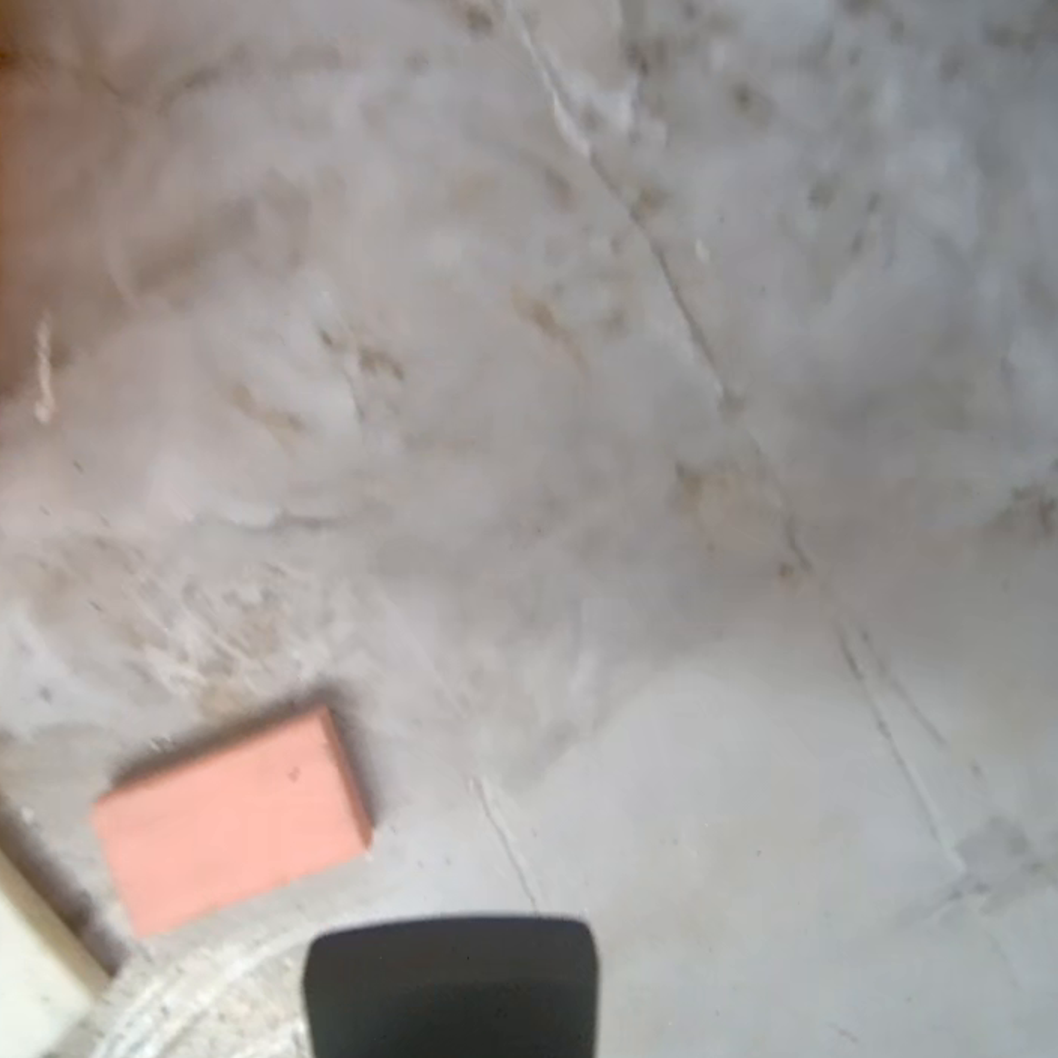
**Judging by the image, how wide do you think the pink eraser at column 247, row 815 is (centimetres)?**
2.5 cm

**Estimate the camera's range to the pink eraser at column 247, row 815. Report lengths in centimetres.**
17.9 cm

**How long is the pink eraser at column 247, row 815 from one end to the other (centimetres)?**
4.6 cm

